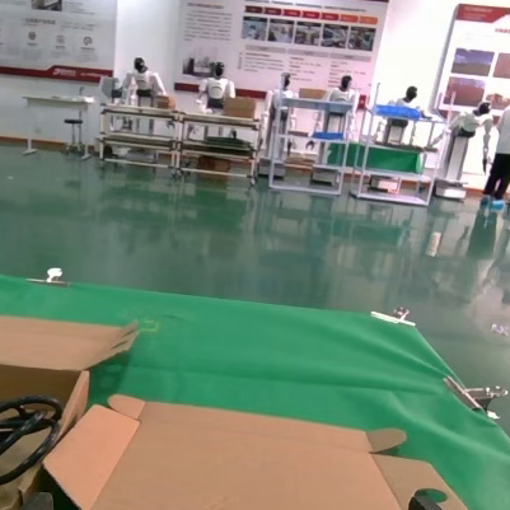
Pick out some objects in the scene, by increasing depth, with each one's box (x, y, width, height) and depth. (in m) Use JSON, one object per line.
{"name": "white humanoid robot", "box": [429, 102, 64, 98], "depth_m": 5.558}
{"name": "white humanoid robot", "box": [122, 57, 45, 77], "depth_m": 5.998}
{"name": "white humanoid robot", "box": [197, 62, 38, 52], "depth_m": 6.020}
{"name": "white humanoid robot", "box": [259, 72, 37, 105], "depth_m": 6.095}
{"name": "metal shelf cart", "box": [179, 113, 82, 71], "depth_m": 6.130}
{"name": "metal shelf cart", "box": [99, 104, 82, 69], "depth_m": 6.168}
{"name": "black stool", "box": [65, 118, 20, 36], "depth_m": 6.475}

